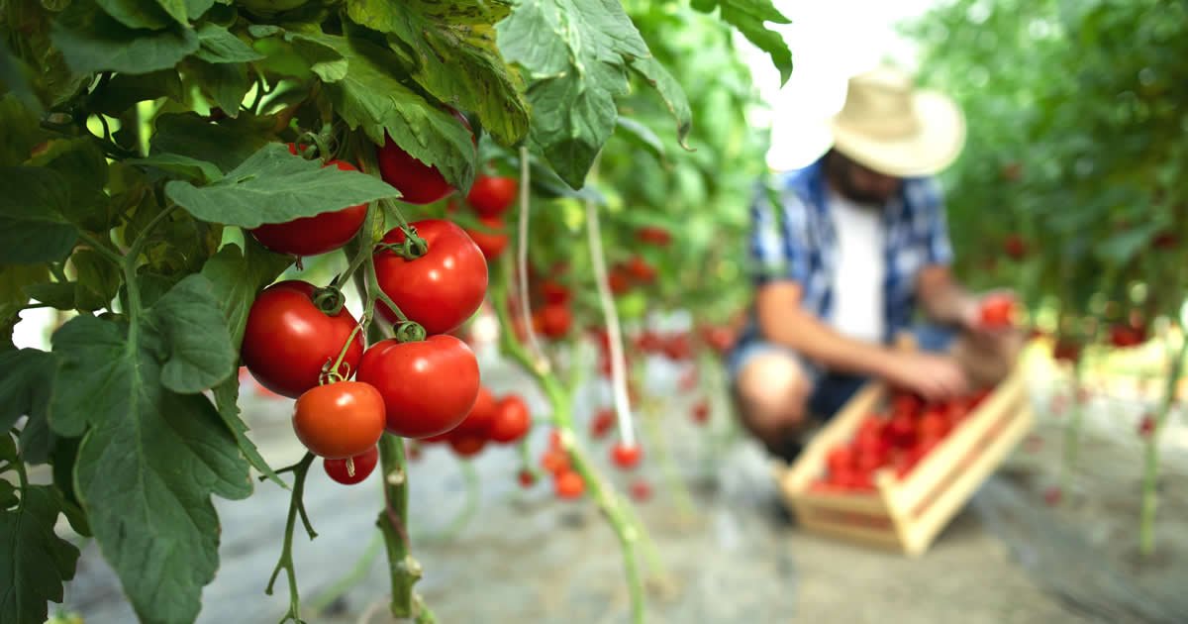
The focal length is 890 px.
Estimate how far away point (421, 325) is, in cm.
64.1
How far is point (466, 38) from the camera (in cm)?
64.2
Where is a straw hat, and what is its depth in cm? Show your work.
Pixel: (897, 125)
Endpoints: (841, 108), (962, 145)
Size in the image = √((962 − 841)² + (145 − 108)²) = 127 px
True size ≈ 28.8 cm
Distance from the camera = focal length × true size / size in the image = 890 × 28.8 / 127 = 201.8 cm
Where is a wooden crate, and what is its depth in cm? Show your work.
Pixel: (922, 485)
Endpoints: (798, 516), (1034, 418)
Size in the image = √((1034 − 798)² + (516 − 418)²) = 256 px
True size ≈ 47.0 cm
Distance from the camera = focal length × true size / size in the image = 890 × 47.0 / 256 = 163.4 cm
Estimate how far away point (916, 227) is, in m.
2.144
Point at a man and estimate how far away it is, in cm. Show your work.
Pixel: (859, 269)
Endpoints: (791, 459), (909, 77)
Size in the image = √((909 − 791)² + (459 − 77)²) = 400 px
True size ≈ 91.4 cm
Distance from the camera = focal length × true size / size in the image = 890 × 91.4 / 400 = 203.4 cm
